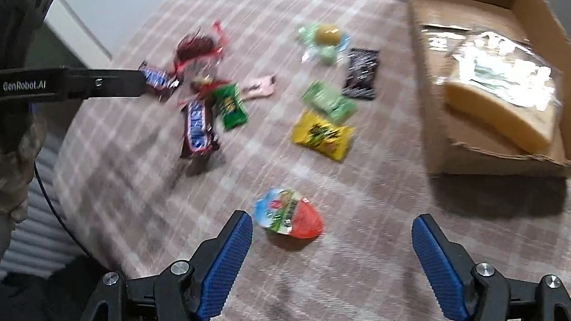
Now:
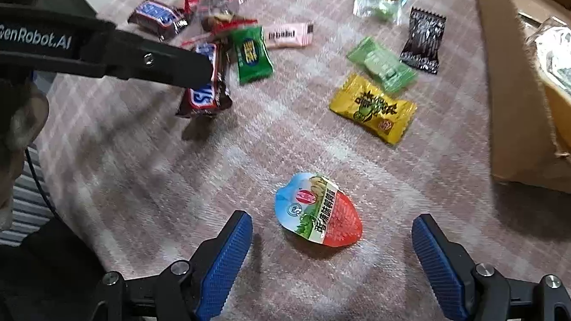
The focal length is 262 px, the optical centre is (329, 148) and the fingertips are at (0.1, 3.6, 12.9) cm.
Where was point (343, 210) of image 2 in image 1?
[305, 211]
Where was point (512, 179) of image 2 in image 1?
[439, 172]
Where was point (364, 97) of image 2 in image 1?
[315, 128]
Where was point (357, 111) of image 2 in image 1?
[310, 139]
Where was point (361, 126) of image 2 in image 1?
[315, 150]
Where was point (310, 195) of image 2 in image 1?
[279, 203]
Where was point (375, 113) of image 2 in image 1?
[323, 139]
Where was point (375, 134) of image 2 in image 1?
[326, 154]
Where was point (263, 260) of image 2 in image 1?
[253, 257]
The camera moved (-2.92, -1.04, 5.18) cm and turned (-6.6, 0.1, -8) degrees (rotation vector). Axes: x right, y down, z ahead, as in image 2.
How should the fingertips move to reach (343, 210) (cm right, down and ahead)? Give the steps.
In image 1: (305, 211)
Lens distortion: small
With the camera's turn undone = (305, 211) rotated by (6.6, -0.1, 8) degrees = (299, 176)
Shift in x = 299 - 343 = -44 px
Pixels from centre = 299 - 329 = -30 px
Depth = (focal length · move right - pixels from centre · move ahead) / shift = (262 · (-2.92) - (-30) · 5.18) / (-44) = (-765.04 - (-155.4)) / (-44) = -609.64 / (-44) = 13.9 cm
Right of the camera = (x - centre x) · depth / focal length = (343 - 329) · 13.9 / 262 = 0.7 cm
Down from the camera = (y - centre y) · depth / focal length = (210 - 148) · 13.9 / 262 = 3.3 cm
Offset = (right, down, depth) - fingertips = (0.7, 3.3, 13.9) - (0.1, 3.6, 12.9) = (0.6, -0.3, 1.0) cm
Between the fingers? maybe
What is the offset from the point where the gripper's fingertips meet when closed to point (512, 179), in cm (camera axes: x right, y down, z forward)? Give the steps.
In image 1: (439, 172)
Lens distortion: too large to triangulate
Estimated depth ≈ 12.2 cm
Right of the camera ≈ 10.5 cm
Down from the camera ≈ 1.8 cm
Offset = (right, down, depth) - fingertips = (10.5, 1.8, 12.2) - (0.1, 3.6, 12.9) = (10.4, -1.8, -0.7) cm
Between the fingers? no
